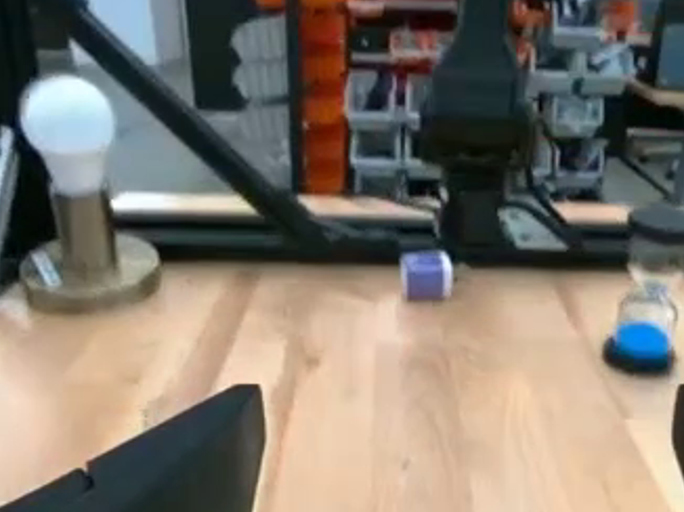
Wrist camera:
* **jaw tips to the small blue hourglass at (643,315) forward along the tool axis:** 11.9 inches
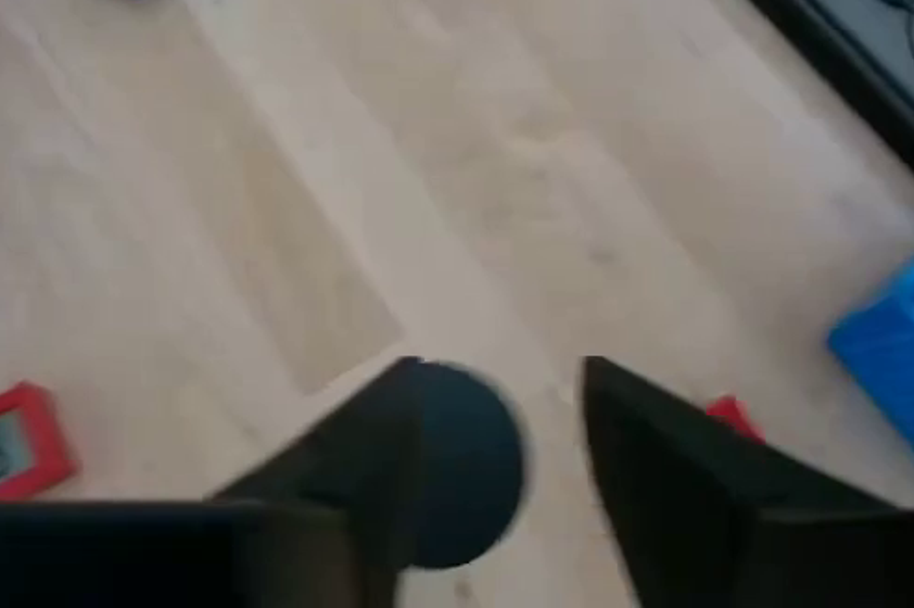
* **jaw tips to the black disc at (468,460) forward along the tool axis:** 0.6 inches
